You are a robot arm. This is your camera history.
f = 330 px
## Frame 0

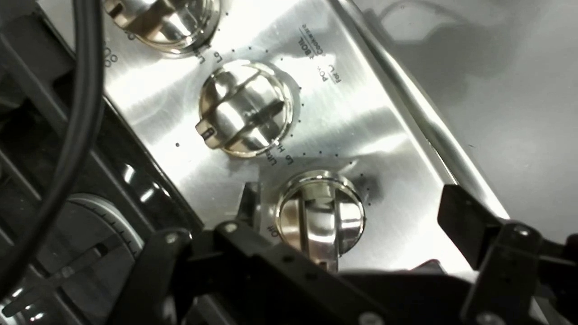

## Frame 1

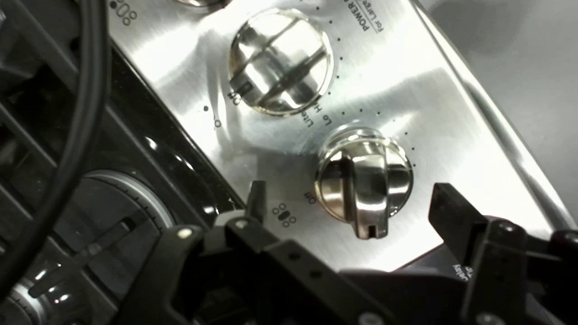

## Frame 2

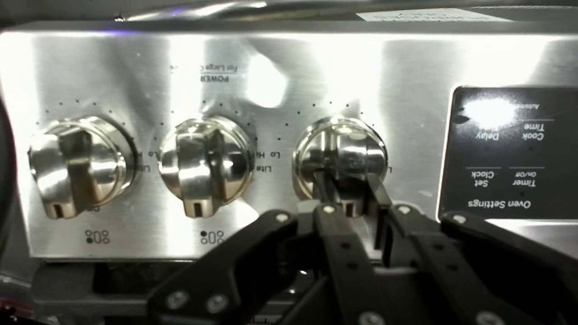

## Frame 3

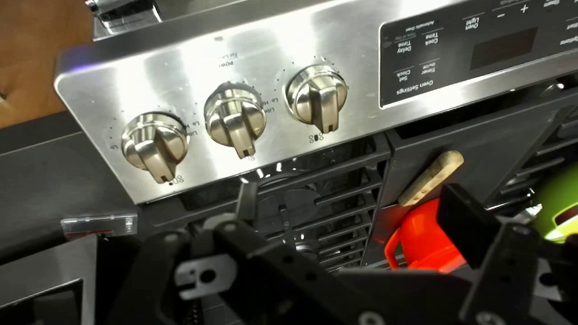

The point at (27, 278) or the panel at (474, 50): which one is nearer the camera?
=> The panel at (474, 50)
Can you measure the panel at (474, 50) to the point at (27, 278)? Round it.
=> Around 0.57 m
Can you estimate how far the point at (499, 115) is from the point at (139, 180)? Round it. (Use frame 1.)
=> Around 0.26 m
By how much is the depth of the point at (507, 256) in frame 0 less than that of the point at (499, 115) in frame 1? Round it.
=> 0.08 m
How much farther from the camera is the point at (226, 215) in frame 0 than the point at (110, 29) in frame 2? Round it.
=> 0.03 m
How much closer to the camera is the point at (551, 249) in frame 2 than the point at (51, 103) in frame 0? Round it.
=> 0.09 m
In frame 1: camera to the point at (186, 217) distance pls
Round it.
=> Around 0.20 m
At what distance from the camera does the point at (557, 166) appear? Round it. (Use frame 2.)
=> Around 0.20 m
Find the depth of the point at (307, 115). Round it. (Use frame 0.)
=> Around 0.19 m
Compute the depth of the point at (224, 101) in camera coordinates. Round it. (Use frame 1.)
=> Around 0.19 m
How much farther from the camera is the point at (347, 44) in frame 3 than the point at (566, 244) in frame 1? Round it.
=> 0.17 m
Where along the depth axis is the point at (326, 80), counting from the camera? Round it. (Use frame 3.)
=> Around 0.27 m
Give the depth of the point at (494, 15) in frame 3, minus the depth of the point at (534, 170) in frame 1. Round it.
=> 0.11 m
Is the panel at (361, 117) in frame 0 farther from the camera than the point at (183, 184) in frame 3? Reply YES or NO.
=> NO
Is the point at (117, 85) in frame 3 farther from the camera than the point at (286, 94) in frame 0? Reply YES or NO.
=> YES
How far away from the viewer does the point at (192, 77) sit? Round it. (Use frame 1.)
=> Around 0.19 m
